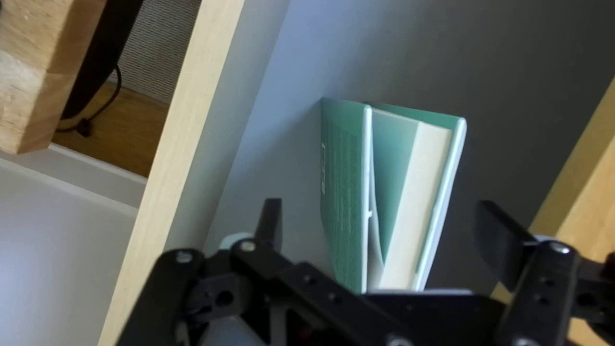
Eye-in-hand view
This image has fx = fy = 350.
depth from camera for the point at (369,237)
Report lengths in mm.
205 mm

Can you tell how far the point at (427,263) is from the camera (mm)?
202 mm

Estimate the camera's range to the point at (154,292). Report lengths in mm.
92 mm

